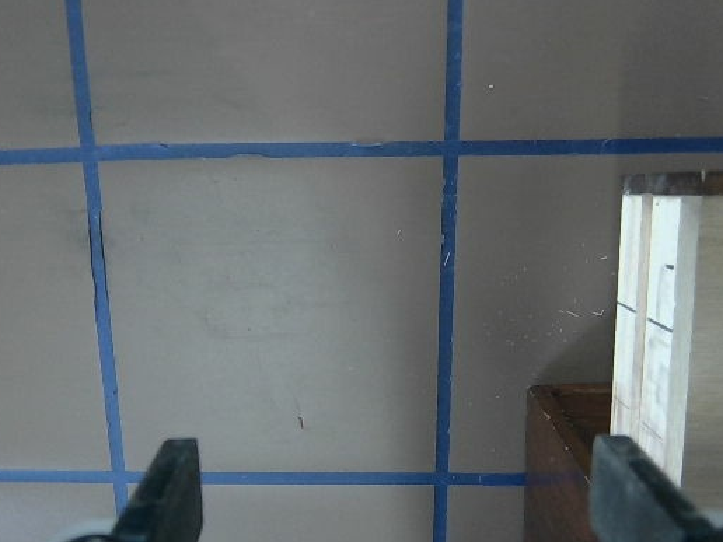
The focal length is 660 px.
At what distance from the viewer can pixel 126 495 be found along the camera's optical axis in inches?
18.92

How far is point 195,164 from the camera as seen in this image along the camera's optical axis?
43.2 cm

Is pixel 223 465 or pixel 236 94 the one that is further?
pixel 223 465

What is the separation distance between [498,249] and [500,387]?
98mm

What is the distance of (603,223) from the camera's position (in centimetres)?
43.7

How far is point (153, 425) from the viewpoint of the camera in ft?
1.538

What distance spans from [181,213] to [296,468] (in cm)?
20.0

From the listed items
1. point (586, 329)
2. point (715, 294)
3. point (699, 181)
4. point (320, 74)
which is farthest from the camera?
point (586, 329)

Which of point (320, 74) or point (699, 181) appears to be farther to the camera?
point (320, 74)

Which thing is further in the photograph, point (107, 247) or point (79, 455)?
point (79, 455)

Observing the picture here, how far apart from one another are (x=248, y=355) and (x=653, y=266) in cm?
27.3

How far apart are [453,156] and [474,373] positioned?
15.1 cm

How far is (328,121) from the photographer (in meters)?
0.425

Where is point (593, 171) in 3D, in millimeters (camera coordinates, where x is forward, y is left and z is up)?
(431, -151, 65)

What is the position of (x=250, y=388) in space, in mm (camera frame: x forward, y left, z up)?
(463, 79, -84)

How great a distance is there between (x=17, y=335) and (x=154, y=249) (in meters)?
0.119

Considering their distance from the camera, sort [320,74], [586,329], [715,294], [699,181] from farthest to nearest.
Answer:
[586,329] → [320,74] → [715,294] → [699,181]

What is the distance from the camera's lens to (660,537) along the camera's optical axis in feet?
0.360

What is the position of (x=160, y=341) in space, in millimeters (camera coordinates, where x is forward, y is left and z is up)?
(456, 141, -49)

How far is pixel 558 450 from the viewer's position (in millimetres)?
390

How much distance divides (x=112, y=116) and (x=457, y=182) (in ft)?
0.752

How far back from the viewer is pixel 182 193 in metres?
0.436

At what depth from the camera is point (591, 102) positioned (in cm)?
42.2
